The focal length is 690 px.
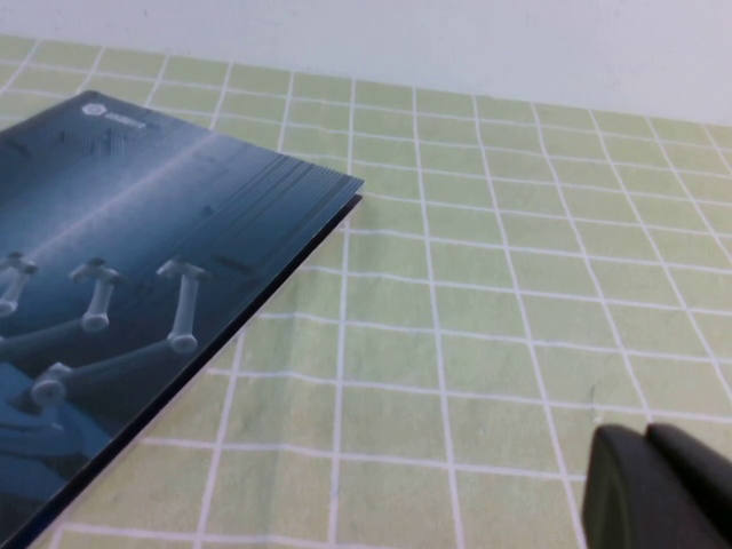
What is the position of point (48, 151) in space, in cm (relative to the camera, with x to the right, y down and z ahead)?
(-19.2, -8.4, 42.6)

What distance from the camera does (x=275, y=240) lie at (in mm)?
394

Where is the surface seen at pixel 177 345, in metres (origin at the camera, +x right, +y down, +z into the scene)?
(-0.087, 0.026, 0.324)

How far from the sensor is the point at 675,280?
0.43 metres

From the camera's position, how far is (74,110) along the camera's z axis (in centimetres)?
46.8

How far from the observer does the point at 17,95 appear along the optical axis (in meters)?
0.48

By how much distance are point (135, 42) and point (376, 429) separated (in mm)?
403

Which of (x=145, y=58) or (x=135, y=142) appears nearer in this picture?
(x=135, y=142)

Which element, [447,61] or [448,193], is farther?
[447,61]

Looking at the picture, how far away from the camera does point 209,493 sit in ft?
0.91

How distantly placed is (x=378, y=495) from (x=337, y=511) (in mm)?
19

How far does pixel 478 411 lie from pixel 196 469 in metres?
0.13

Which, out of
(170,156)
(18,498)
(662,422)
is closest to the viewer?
(18,498)

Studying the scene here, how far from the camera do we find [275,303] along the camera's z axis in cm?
36.3

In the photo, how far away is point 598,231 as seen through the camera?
0.46m

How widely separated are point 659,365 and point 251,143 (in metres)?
0.29

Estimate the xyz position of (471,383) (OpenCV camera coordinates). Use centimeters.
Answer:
(5.3, 4.7, 34.4)

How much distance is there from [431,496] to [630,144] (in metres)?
0.38

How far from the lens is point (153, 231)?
0.38 meters

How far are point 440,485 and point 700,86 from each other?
0.46m

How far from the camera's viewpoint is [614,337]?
38.6cm

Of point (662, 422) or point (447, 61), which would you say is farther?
point (447, 61)

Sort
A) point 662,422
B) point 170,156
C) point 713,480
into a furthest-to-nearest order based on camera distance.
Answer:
point 170,156
point 662,422
point 713,480
